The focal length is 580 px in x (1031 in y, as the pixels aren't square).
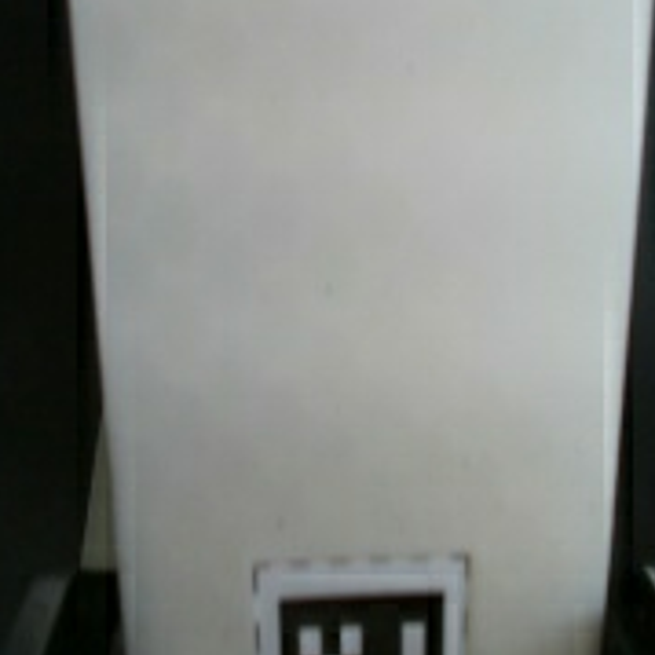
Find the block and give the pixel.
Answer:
(342, 268)

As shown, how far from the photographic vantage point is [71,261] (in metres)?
0.215

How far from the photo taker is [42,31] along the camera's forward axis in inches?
7.83

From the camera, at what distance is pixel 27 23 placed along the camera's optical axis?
0.198 meters

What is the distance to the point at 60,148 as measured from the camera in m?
0.206

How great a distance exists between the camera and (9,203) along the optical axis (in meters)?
0.206

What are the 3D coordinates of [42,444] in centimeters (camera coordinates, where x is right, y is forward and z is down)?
(-11.1, 22.4, 2.6)

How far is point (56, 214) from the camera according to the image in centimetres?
21.0

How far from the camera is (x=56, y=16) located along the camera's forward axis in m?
0.199

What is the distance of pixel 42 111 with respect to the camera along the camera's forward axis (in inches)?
8.00
